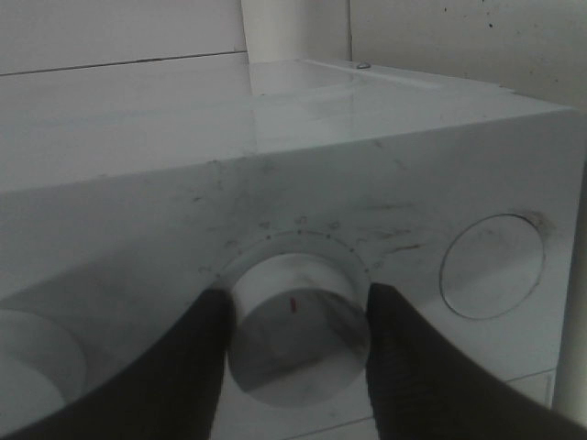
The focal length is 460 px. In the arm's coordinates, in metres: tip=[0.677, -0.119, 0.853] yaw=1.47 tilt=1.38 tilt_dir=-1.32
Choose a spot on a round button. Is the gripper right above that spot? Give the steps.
Round button: pixel (491, 266)
Spot straight below the gripper: (294, 320)
Error right in the picture ≈ -0.008 m, after correcting for the viewing angle (in raw pixels, the point is right of the landing spot)
Error up in the picture ≈ -0.002 m
Picture right, in the arm's axes = (cos(yaw), sin(yaw)) = (cos(1.47), sin(1.47)) = (0.101, 0.995)
Picture up, in the arm's axes = (-sin(yaw), cos(yaw)) = (-0.995, 0.101)
Move = error right × picture right + error up × picture up = -0.008 × (0.101, 0.995) + (-0.002) × (-0.995, 0.101) = (0.001, -0.008) m
Goal = tip + move = (0.677, -0.119) + (0.001, -0.008) = (0.678, -0.127) m
Distance to move = √(0.001² + (-0.008)²) = 0.008 m
Lined up (within 0.02 m)? 0.008 < 0.02, so yes
